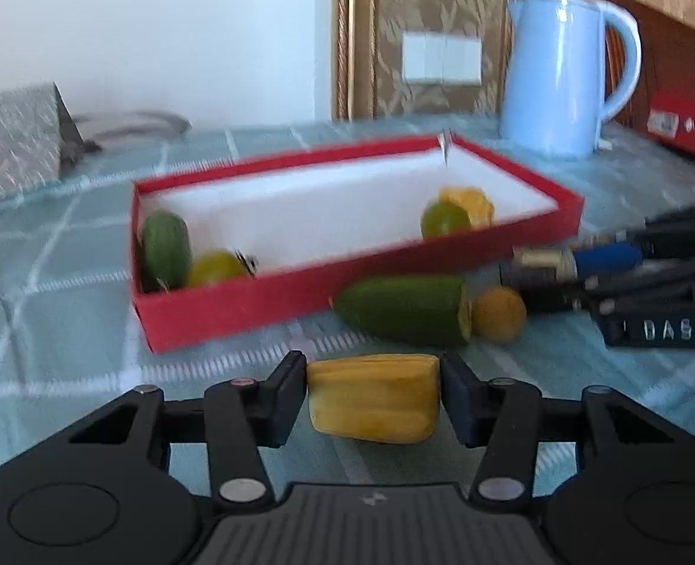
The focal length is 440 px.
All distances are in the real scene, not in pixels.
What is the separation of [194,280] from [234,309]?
28 mm

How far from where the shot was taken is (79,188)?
417 millimetres

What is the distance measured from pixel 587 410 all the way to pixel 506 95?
604 mm

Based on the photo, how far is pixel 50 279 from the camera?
0.265 m

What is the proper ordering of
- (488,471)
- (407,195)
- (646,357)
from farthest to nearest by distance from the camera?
(407,195), (646,357), (488,471)

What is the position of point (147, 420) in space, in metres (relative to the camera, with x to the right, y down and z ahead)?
(-0.042, 0.029, 0.083)

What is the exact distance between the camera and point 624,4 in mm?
799

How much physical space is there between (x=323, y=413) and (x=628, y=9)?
124.1 centimetres

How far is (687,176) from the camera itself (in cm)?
50.6

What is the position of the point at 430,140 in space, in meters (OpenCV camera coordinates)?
(0.086, -0.148, 0.439)

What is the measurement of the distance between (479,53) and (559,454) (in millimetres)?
816

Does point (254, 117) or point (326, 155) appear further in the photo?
point (254, 117)

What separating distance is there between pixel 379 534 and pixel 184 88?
0.806 metres

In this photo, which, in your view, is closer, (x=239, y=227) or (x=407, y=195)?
(x=239, y=227)

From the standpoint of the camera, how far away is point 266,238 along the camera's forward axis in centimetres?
31.1

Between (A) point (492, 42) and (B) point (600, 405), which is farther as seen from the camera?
(A) point (492, 42)

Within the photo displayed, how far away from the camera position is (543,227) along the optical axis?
289 mm

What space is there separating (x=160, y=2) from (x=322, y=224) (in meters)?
0.600

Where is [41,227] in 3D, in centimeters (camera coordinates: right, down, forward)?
(-28.8, -4.6, 33.8)

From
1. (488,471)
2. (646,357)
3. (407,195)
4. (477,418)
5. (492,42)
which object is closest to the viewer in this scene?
(488,471)

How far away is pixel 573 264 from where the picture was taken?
21.3 cm

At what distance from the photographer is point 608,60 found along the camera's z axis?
0.788m

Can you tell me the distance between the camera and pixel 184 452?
0.159m
